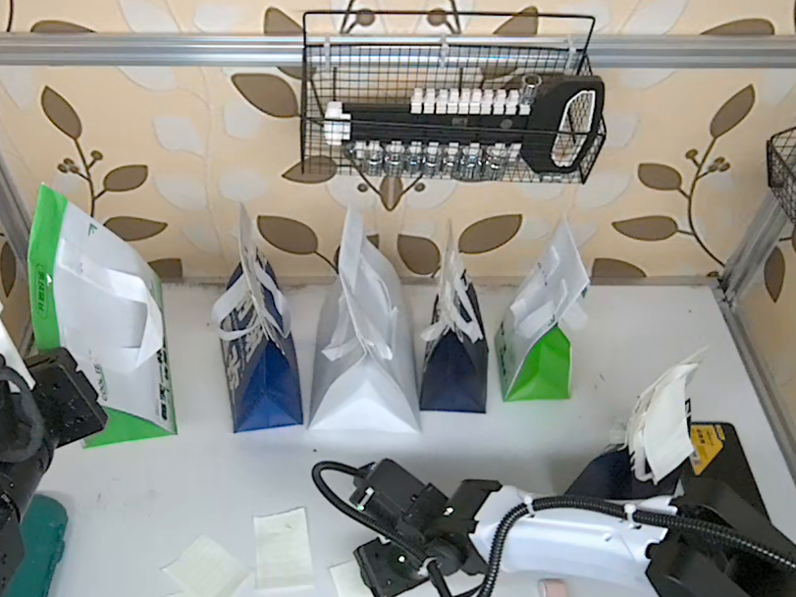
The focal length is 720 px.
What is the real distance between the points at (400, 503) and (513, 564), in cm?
13.3
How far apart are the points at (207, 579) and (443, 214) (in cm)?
65.7
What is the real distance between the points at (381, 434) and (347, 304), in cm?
23.9
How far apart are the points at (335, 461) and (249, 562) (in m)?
0.211
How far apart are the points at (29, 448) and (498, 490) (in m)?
0.396
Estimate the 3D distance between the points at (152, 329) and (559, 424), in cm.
62.0
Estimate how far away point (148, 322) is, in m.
0.741
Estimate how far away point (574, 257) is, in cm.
89.8
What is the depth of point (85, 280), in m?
0.707
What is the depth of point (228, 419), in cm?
105.2
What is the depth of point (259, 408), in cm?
102.7
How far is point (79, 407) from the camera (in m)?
0.545
